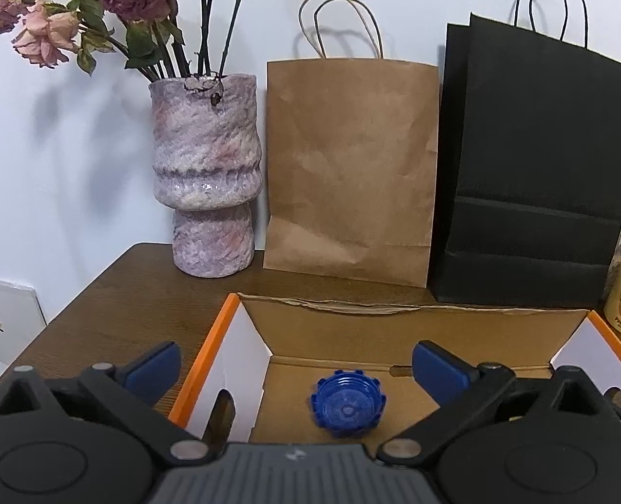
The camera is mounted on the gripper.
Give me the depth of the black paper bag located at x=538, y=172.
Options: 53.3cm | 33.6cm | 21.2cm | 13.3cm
33.6cm
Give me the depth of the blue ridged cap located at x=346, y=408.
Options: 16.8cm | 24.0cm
24.0cm
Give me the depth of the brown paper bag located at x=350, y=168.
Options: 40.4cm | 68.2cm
40.4cm
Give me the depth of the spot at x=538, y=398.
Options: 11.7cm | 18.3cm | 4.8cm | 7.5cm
7.5cm
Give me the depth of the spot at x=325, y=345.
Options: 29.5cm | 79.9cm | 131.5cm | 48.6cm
29.5cm
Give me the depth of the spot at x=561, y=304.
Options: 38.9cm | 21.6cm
38.9cm
